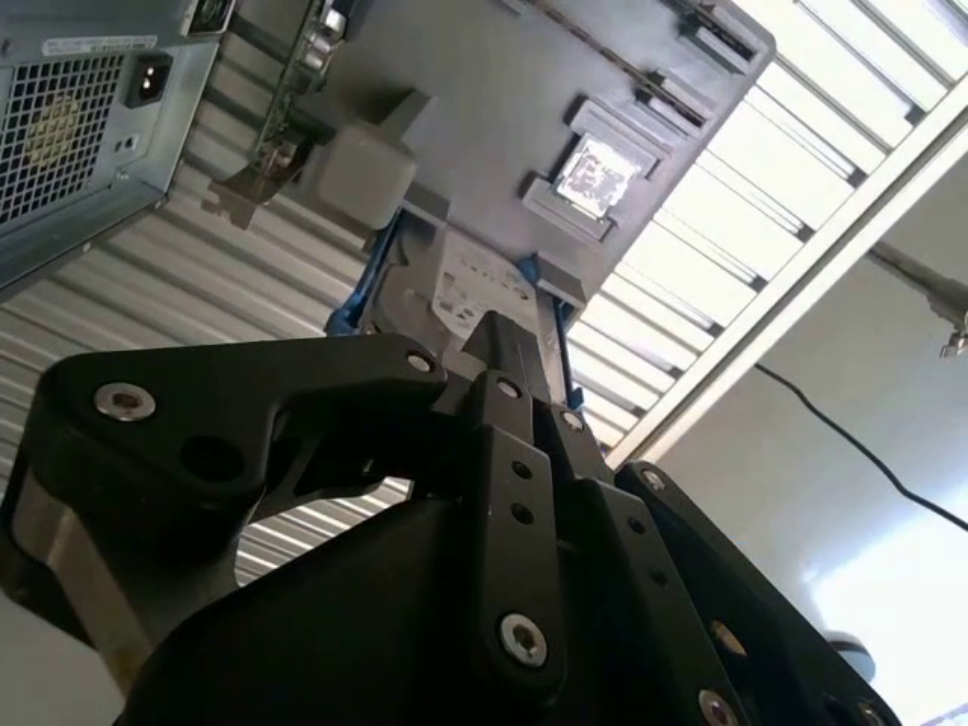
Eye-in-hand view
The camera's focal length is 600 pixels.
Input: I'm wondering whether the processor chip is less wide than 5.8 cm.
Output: yes
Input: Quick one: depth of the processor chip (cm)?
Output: 32.4 cm
